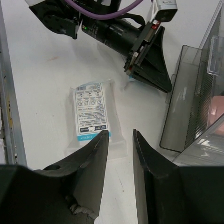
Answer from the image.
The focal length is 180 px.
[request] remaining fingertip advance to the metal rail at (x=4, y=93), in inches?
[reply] 8.7 in
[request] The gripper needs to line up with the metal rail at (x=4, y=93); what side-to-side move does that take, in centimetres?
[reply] left by 28.4 cm
